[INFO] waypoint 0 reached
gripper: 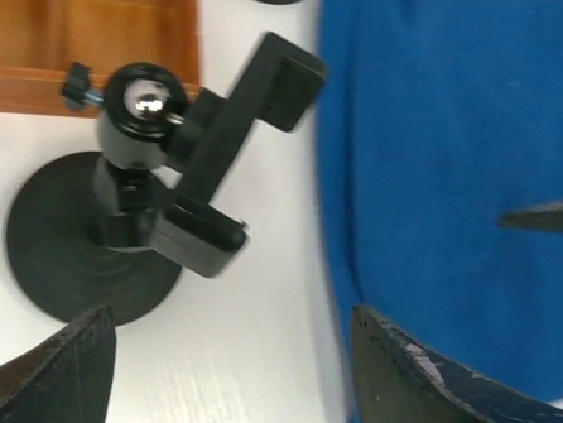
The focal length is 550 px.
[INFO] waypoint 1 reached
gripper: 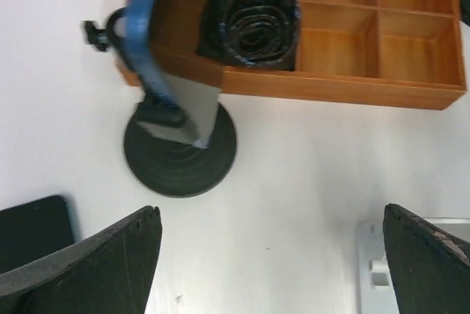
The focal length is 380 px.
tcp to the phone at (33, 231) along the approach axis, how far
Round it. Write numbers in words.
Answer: Nine centimetres
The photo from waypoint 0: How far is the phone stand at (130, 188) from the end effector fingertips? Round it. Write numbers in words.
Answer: Eight centimetres
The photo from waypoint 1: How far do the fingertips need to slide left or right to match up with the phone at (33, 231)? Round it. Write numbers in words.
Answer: Left twenty-two centimetres
